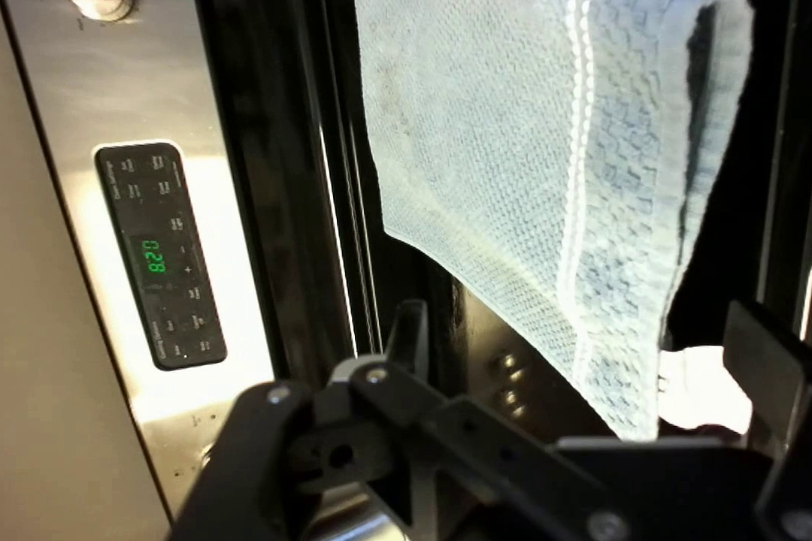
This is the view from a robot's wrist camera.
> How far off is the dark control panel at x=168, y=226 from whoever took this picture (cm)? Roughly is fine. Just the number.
57
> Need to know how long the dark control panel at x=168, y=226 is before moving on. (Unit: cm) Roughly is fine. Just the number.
24
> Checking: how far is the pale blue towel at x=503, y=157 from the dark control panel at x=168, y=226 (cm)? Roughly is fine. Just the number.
43
